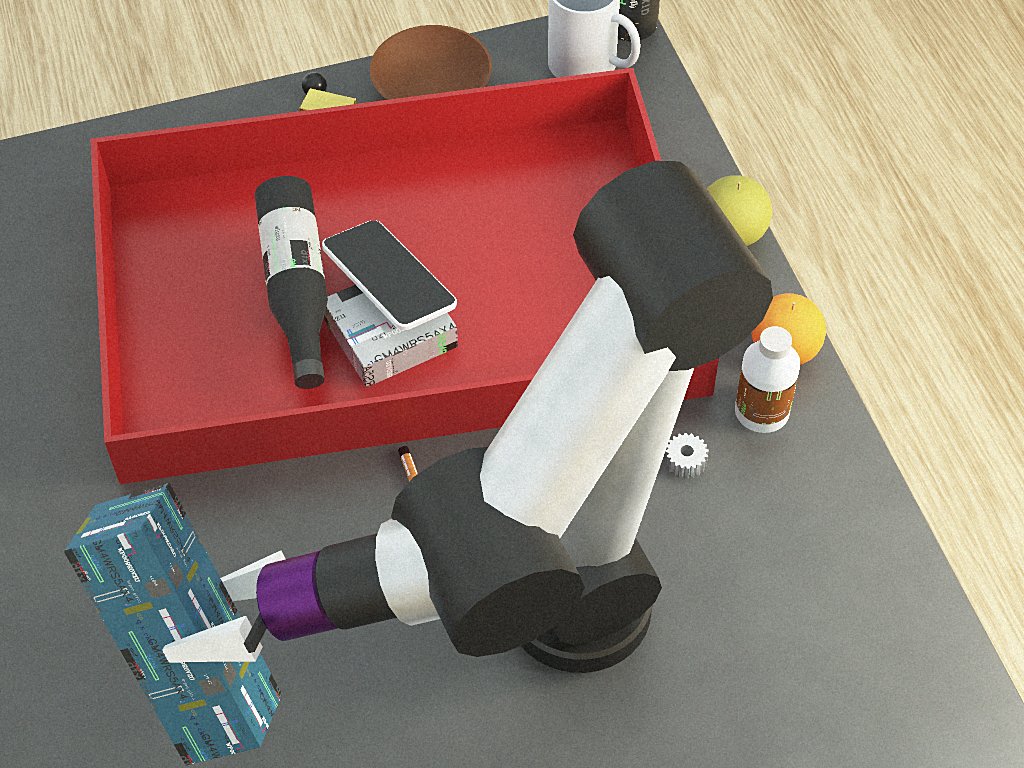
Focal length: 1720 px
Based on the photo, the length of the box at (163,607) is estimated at 22 cm.
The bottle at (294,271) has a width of 6 cm.
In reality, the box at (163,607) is 9 cm wide.
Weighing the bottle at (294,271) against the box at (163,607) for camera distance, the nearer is the box.
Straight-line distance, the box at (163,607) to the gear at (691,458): 60 cm.
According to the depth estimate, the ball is 198 cm from the camera.
